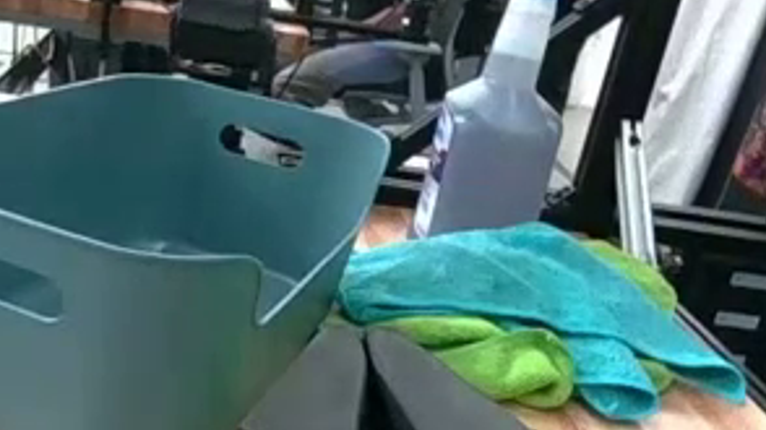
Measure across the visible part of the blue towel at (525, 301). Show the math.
Real size ~ 24.5 cm
Edges: (380, 247), (744, 383)
Size in the image = sqrt((744 - 380)**2 + (383 - 247)**2) = 389 px
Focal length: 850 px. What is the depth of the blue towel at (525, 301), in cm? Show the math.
Distance = focal length * real size / size in the image = 850 * 24.5 / 389 = 53.5 cm
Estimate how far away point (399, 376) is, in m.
0.09
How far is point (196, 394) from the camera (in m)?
0.36
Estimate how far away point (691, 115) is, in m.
3.56
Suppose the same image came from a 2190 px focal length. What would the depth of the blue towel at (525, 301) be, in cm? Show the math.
Distance = focal length * real size / size in the image = 2190 * 24.5 / 389 = 137.9 cm
